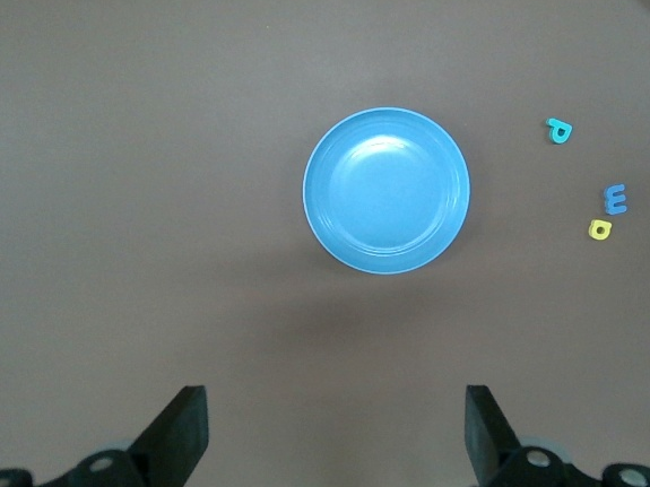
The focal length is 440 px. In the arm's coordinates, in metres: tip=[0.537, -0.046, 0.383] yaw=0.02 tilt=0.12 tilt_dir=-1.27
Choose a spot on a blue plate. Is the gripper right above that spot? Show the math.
Blue plate: at (386, 179)
Where the gripper would land: (346, 218)
Gap right in the picture: about 0.050 m
Gap up in the picture: about 0.046 m
Picture right, in the arm's axes = (cos(yaw), sin(yaw)) = (cos(0.02), sin(0.02)) = (1.000, 0.020)
Picture up, in the arm's axes = (-sin(yaw), cos(yaw)) = (-0.020, 1.000)
Move = gap right * picture right + gap up * picture up = 0.050 * (1.000, 0.020) + 0.046 * (-0.020, 1.000) = (0.049, 0.047) m
New position = tip + move = (0.537, -0.046) + (0.049, 0.047) = (0.586, 0.001) m
Distance to move = sqrt(0.049^2 + 0.047^2) = 0.068 m
Lined up (within 0.02 m)? 0.068 >= 0.02, so no
